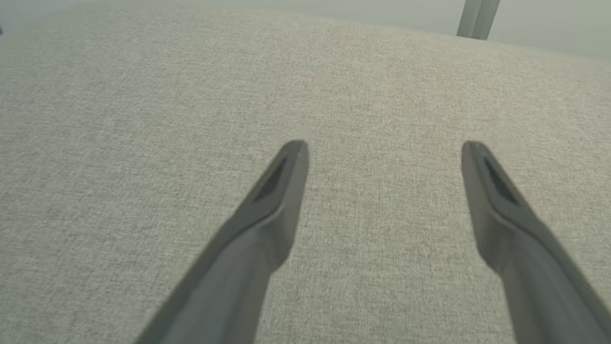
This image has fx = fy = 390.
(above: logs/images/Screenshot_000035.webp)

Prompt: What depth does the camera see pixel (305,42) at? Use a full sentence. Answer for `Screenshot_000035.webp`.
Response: As far as I can tell, pixel (305,42) is 0.37 metres from the camera.

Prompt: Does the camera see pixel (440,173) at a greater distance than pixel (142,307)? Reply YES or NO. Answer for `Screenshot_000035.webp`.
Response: YES

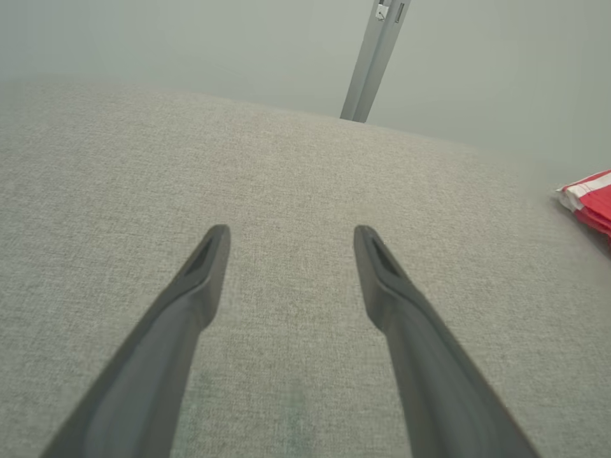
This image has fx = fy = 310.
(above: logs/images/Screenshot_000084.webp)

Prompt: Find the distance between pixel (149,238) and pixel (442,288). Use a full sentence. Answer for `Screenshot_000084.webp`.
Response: From pixel (149,238) to pixel (442,288) it is 0.20 metres.

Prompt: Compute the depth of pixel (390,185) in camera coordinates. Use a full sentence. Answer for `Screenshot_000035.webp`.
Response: Looking through the camera, pixel (390,185) is about 0.23 metres away.

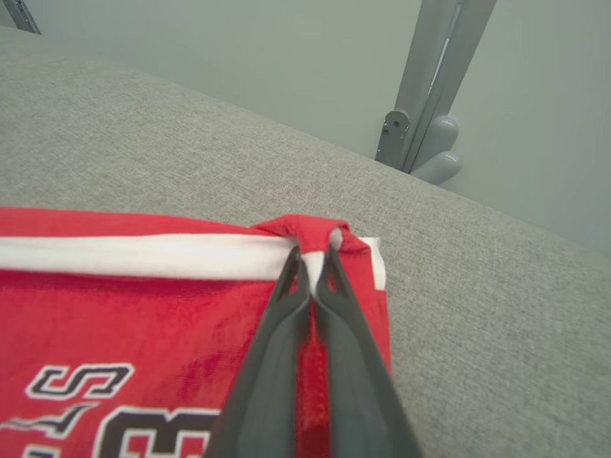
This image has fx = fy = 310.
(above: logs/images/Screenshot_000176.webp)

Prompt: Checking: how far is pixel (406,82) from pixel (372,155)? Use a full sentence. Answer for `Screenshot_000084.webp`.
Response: In the real scene, pixel (406,82) and pixel (372,155) are separated by 0.47 metres, point to point.

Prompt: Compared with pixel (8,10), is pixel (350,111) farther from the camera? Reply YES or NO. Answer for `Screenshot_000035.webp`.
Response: NO

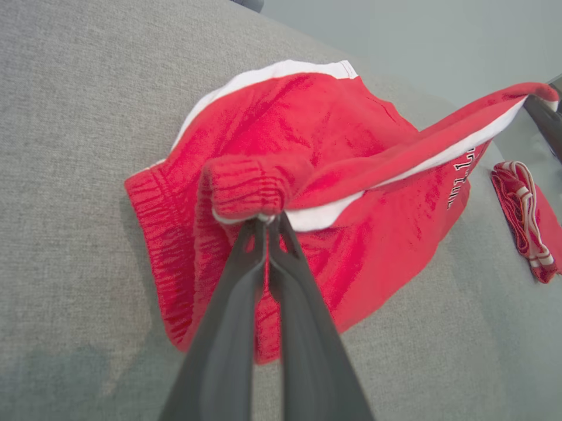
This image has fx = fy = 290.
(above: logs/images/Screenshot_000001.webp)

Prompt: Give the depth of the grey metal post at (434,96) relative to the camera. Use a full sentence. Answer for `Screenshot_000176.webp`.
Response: The range from the camera to the grey metal post at (434,96) is 0.40 metres.

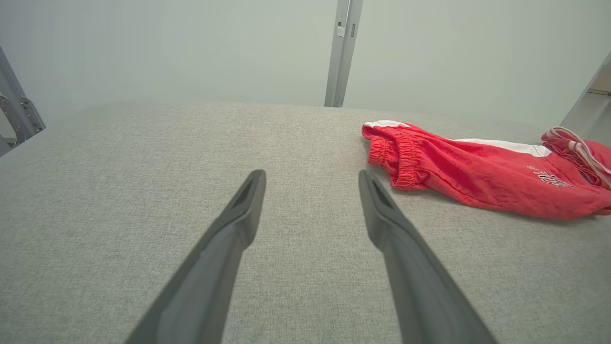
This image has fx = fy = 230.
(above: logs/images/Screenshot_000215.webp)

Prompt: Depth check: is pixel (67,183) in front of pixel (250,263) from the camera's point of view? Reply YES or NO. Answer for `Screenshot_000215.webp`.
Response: NO

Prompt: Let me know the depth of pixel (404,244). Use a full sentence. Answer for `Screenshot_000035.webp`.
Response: Pixel (404,244) has a depth from the camera of 0.20 metres.

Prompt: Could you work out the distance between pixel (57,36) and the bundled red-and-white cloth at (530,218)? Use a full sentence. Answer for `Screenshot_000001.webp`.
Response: As the crow flies, pixel (57,36) to the bundled red-and-white cloth at (530,218) is 0.56 metres.

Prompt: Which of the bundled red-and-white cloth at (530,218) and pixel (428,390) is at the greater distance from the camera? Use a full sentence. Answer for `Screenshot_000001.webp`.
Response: Comparing the bundled red-and-white cloth at (530,218) with pixel (428,390), the object at greater depth is the bundled red-and-white cloth at (530,218).

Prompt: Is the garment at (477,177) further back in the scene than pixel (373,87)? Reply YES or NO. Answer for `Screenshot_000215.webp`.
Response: NO

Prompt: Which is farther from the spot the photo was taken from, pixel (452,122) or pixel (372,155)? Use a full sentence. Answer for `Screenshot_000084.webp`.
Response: Between pixel (452,122) and pixel (372,155), the greater distance from the camera belongs to pixel (452,122).

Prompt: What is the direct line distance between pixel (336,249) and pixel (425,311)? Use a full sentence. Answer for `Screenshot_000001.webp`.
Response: Taking depth into account, pixel (336,249) and pixel (425,311) are 0.11 metres apart.

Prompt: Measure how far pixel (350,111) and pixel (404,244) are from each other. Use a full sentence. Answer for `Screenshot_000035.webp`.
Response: As the crow flies, pixel (350,111) to pixel (404,244) is 0.12 metres.

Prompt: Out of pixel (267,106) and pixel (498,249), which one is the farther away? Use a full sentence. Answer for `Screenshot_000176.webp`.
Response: Ranking pixel (267,106) and pixel (498,249) by depth, the farther comes out as pixel (267,106).

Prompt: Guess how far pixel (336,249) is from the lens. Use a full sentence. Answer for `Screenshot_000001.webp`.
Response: The distance between the lens and pixel (336,249) is 0.20 metres.

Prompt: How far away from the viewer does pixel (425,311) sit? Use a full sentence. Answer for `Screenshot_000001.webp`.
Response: Measured from the camera, pixel (425,311) is 0.25 metres away.

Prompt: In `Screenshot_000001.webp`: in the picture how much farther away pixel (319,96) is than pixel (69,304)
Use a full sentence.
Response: From the camera, pixel (319,96) is more distant than pixel (69,304) by 0.13 metres.

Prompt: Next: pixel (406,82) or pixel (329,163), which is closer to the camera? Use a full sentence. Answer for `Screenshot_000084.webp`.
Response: Comparing how far pixel (406,82) and pixel (329,163) are from the camera, the nearer is pixel (329,163).

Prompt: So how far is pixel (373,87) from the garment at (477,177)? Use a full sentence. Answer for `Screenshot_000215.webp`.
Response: The straight-line distance between pixel (373,87) and the garment at (477,177) is 0.60 metres.

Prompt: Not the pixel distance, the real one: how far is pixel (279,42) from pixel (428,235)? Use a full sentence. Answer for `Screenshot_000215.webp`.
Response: Measured in 3D, the distance from pixel (279,42) to pixel (428,235) is 0.65 metres.

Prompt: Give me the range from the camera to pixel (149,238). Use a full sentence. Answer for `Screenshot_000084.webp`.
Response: From where the picture was taken, pixel (149,238) is about 0.19 metres away.

